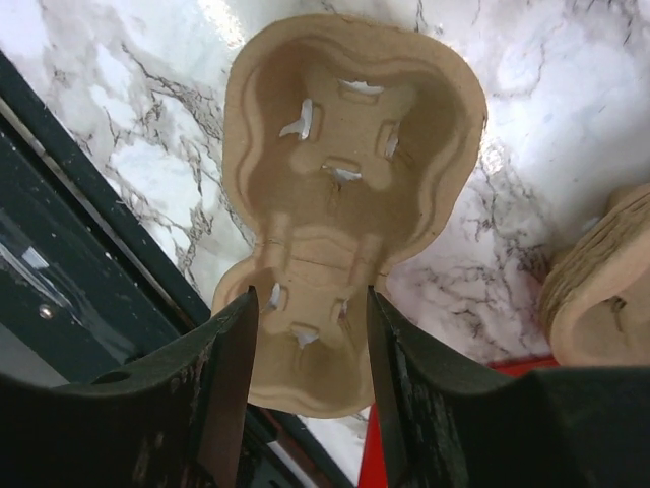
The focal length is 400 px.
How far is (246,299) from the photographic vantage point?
13.2 centimetres

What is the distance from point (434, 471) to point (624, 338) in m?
0.20

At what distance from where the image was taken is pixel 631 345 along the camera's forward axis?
205 mm

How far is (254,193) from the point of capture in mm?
192

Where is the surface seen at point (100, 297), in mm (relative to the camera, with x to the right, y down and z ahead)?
(-163, 37, 284)

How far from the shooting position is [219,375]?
9.3 centimetres

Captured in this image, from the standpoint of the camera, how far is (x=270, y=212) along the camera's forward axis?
0.20 meters

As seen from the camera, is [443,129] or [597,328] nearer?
[443,129]

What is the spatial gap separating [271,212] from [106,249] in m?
0.14

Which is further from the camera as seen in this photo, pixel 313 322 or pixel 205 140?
pixel 313 322

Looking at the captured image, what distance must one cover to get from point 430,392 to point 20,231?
0.978 feet

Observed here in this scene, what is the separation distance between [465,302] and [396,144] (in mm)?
114

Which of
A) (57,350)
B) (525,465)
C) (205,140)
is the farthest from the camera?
(57,350)

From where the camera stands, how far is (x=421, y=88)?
0.560 feet

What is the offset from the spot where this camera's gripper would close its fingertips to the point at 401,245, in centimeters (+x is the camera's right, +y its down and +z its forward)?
(4.1, -2.0, 3.9)

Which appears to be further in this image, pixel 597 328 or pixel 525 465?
pixel 597 328

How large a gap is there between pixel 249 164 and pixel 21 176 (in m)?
0.17

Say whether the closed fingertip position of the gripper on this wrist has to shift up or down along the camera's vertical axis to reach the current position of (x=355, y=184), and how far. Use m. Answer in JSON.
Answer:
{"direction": "up", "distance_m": 0.053}

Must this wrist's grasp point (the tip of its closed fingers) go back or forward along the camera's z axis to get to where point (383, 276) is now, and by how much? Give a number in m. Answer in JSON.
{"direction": "forward", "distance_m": 0.054}

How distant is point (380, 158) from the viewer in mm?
209

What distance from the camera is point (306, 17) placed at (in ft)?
0.46

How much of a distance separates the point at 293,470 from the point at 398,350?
1.092ft

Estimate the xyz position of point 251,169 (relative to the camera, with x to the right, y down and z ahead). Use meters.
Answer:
(-0.035, -0.035, 0.180)

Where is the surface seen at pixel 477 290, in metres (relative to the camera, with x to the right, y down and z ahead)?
(0.094, 0.028, 0.248)

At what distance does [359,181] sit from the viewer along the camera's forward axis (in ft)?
0.71

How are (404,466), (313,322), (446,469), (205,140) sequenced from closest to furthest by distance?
1. (446,469)
2. (404,466)
3. (205,140)
4. (313,322)

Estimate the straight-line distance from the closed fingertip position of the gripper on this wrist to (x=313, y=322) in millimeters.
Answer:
122
